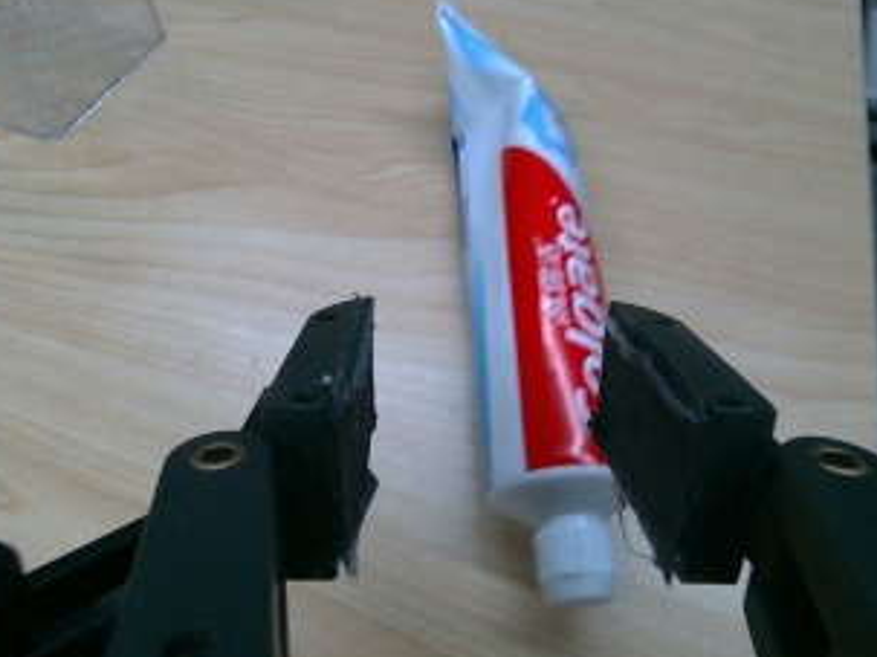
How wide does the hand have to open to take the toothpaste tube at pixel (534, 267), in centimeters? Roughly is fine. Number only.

4

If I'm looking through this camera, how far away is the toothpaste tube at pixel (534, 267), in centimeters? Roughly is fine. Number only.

17

